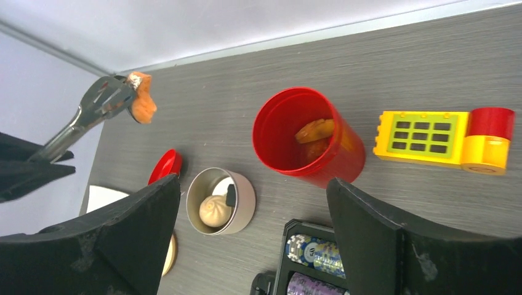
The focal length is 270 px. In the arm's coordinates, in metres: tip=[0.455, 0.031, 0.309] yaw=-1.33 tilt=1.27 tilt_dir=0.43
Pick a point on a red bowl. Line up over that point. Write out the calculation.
Red bowl: at (173, 165)
Spot straight below the gripper: (356, 220)
Gap right in the image ≈ -0.342 m
Gap up in the image ≈ 0.122 m
Image right, in the arm's axes = (cos(yaw), sin(yaw)) = (cos(-1.33), sin(-1.33)) = (0.238, -0.971)
Image up, in the arm's axes = (-sin(yaw), cos(yaw)) = (0.971, 0.238)
Move = gap right × image right + gap up × image up = -0.342 × (0.238, -0.971) + 0.122 × (0.971, 0.238) = (0.037, 0.361) m
Goal = tip + move = (0.455, 0.031) + (0.037, 0.361) = (0.492, 0.392) m
Length of the move = √(0.037² + 0.361²) = 0.363 m
Lined up before moving (within 0.02 m)? 0.363 ≥ 0.02, so no
